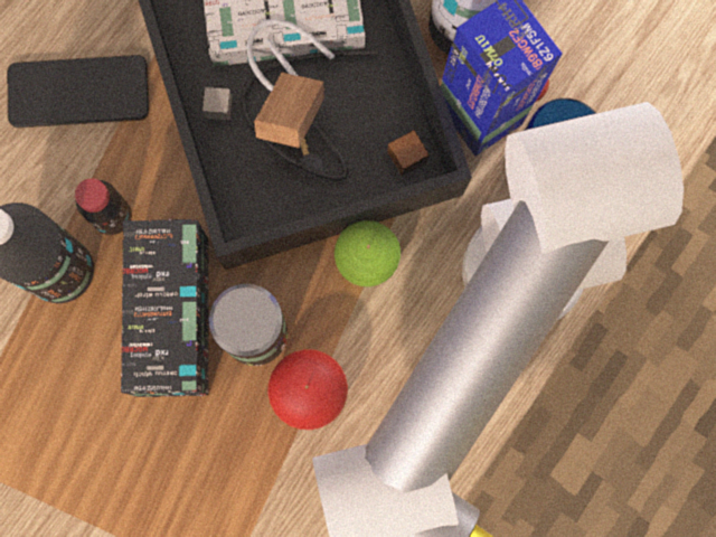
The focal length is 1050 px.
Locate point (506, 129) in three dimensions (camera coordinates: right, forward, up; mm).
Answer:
(152, 1075, 142)

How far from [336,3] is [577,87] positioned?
273mm

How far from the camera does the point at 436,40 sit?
1.117 m

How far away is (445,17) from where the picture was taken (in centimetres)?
104.9

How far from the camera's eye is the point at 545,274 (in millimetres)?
763

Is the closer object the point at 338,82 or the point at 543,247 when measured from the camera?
the point at 543,247

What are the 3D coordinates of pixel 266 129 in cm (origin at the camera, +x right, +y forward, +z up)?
(-8.8, 101.8, 13.5)

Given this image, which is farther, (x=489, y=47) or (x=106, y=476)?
(x=106, y=476)

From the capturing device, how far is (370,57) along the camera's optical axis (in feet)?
3.682

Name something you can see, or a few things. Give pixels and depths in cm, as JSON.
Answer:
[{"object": "phone", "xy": [77, 91], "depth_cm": 110.4}, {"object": "key", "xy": [309, 161], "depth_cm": 109.8}, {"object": "box", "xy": [165, 309], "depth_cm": 98.4}, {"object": "block", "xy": [217, 103], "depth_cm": 108.4}]

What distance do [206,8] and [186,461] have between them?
1.525 ft

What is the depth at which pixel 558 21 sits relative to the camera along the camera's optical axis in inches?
44.78

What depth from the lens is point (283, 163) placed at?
1101 mm

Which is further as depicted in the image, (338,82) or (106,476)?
(338,82)

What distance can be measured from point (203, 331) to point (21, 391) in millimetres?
200

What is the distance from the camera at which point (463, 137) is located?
3.612 feet

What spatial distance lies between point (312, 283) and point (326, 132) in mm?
159

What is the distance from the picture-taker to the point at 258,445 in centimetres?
105.4
